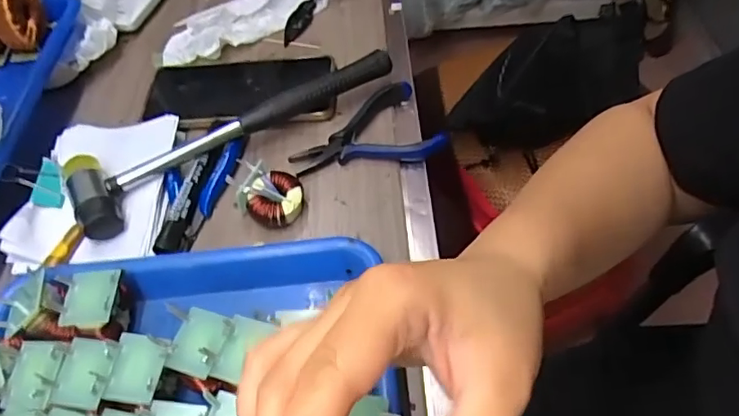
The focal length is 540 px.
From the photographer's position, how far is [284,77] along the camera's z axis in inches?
19.80

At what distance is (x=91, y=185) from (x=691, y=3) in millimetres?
1518

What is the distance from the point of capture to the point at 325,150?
429mm

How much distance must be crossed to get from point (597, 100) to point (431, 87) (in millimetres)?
226

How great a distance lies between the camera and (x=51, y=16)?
1.629 feet

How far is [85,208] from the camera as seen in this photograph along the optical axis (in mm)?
376

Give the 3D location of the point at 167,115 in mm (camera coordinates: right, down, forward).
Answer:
(-162, -74, 435)

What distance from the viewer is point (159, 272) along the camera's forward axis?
0.353 metres

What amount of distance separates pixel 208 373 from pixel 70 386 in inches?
2.95

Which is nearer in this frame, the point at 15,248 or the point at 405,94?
the point at 15,248

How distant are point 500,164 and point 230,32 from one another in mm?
347

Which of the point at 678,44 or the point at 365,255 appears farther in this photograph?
the point at 678,44

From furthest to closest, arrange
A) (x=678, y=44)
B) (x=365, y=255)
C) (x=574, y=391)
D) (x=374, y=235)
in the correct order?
(x=678, y=44) > (x=574, y=391) > (x=374, y=235) > (x=365, y=255)

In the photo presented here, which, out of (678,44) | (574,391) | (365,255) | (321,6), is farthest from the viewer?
(678,44)

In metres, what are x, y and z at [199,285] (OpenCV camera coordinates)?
(-0.113, 0.051, 0.358)

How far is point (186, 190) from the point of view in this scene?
39.9cm

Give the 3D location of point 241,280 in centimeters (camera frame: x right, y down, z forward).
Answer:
(-8.5, 4.8, 35.9)

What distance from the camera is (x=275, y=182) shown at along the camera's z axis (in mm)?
392

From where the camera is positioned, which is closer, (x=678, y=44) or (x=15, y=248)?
(x=15, y=248)

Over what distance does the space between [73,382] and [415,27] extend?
1.345 m

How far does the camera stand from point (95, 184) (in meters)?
0.393

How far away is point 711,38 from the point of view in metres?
1.355

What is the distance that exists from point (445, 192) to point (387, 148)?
1.086 ft
